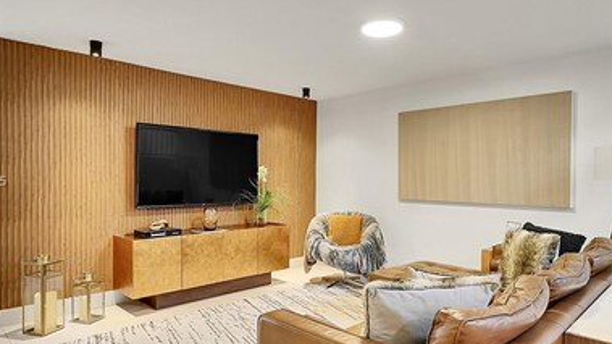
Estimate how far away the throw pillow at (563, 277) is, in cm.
195.4
